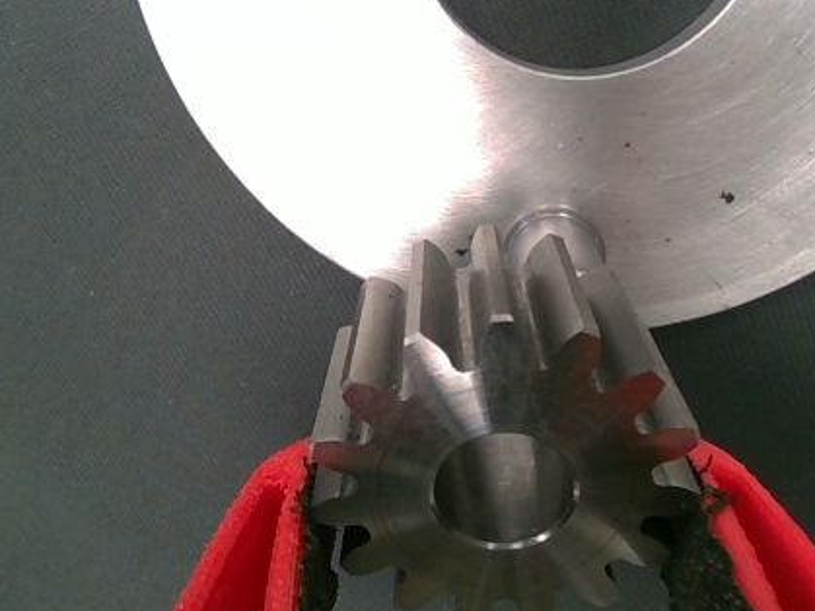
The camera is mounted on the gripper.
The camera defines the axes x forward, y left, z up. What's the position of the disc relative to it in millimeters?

119, -48, 20

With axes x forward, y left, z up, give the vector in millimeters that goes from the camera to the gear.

77, -8, -16

